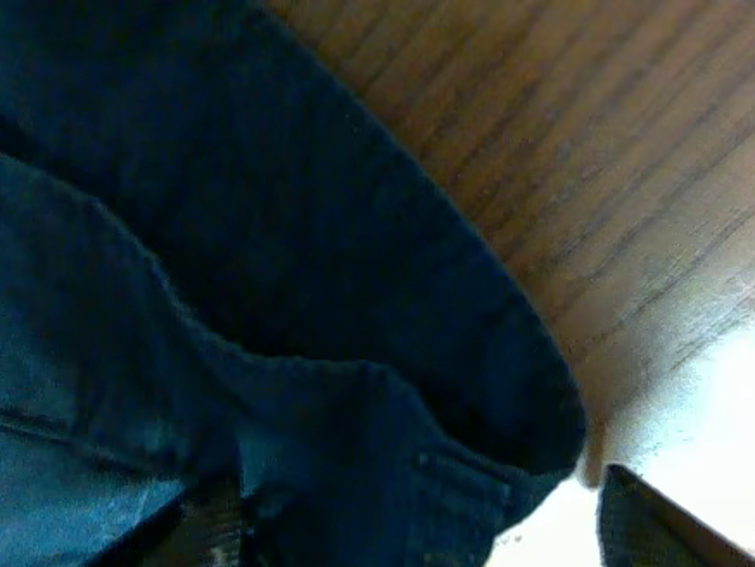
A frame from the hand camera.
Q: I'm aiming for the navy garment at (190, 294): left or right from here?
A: Left
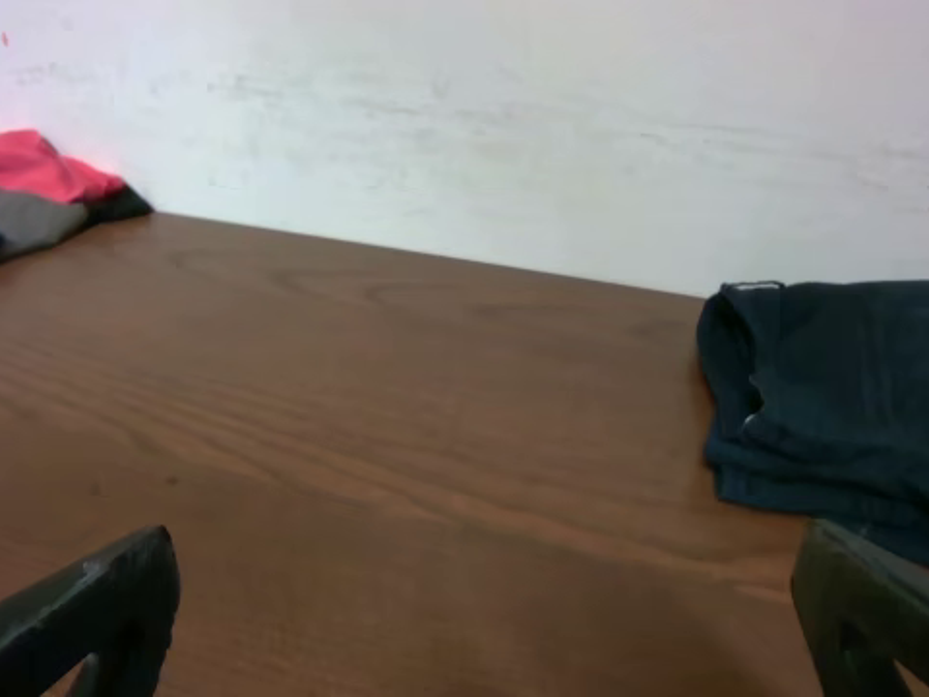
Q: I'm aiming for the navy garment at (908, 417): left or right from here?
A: Right
